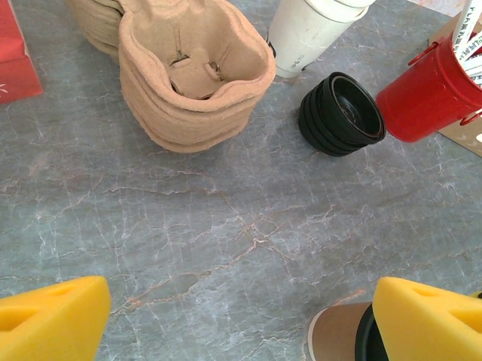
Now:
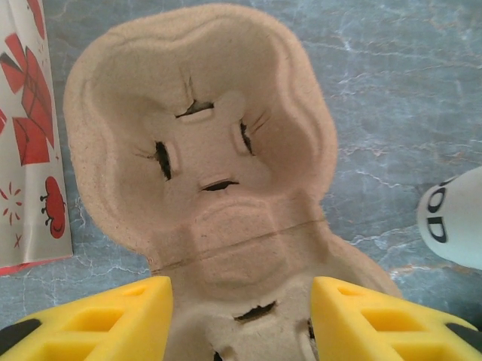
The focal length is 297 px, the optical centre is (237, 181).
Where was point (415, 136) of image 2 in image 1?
[250, 18]
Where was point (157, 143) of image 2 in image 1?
out of view
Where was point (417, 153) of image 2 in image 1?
[254, 26]
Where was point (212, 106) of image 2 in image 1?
out of view
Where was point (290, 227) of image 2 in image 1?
out of view
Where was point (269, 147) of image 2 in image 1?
out of view
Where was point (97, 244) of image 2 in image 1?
[60, 85]
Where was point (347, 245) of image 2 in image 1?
out of view
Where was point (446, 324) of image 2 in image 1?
on the gripper
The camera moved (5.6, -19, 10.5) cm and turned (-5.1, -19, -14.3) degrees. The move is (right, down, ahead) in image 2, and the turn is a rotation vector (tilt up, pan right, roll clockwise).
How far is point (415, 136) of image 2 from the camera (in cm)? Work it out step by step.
In image 1: (250, 18)
Lens distortion: small
Without the rotation = (250, 18) rotated by (5.1, 19, 14.3) degrees = (409, -14)
Disparity in y = -14 - 136 = -150 px
Pixels from centre = -14 - 181 = -195 px
Depth = (focal length * move down - pixels from centre * move ahead) / disparity = (297 * (-19) - (-195) * 10.5) / (-150) = (-5643 - (-2047.5)) / (-150) = -3595.5 / (-150) = 24.0 cm
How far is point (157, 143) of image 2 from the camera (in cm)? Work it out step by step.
In image 1: out of view, so can't triangulate
Depth by eye ~ 15.6 cm
